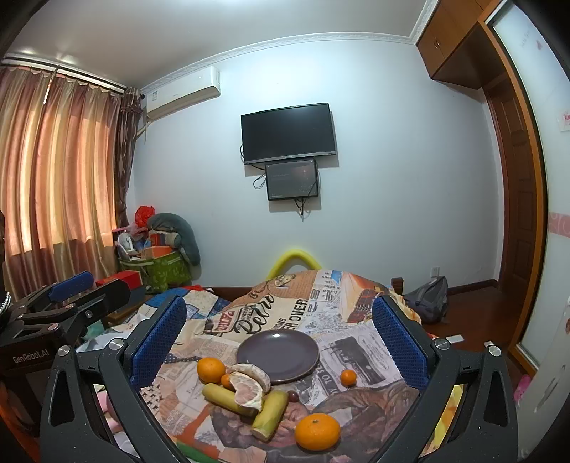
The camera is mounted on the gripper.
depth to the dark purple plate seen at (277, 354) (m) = 0.48
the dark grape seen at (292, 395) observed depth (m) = 0.33
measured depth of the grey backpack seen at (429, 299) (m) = 1.29
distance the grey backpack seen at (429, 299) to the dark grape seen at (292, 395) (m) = 1.45
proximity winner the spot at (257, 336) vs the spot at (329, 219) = spot at (257, 336)
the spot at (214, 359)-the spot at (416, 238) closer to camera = spot at (214, 359)
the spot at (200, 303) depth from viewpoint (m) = 1.16
